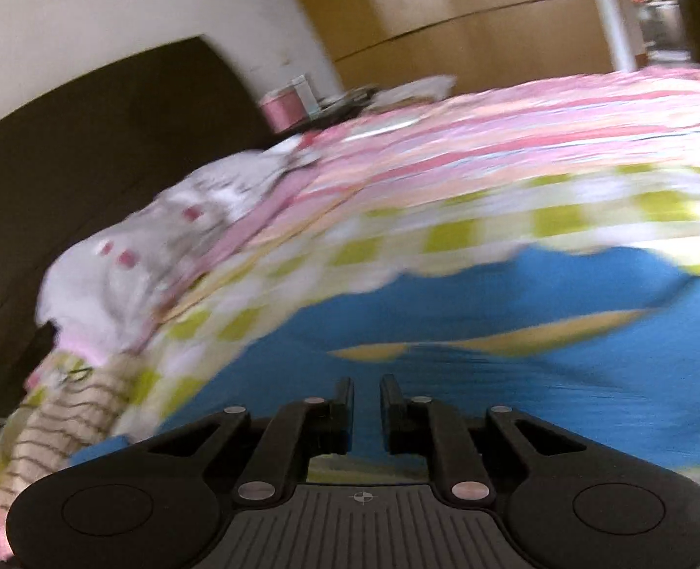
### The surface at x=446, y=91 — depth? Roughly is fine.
49 inches

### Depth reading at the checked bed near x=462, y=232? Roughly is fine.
14 inches

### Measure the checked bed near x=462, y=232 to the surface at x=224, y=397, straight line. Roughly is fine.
11 inches

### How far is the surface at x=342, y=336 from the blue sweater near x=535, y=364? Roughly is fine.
6 inches

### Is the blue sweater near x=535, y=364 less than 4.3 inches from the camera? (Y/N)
N

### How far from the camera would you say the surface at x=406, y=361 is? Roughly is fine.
10 inches

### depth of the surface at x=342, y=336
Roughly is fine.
11 inches

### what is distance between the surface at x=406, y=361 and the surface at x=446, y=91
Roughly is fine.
52 inches

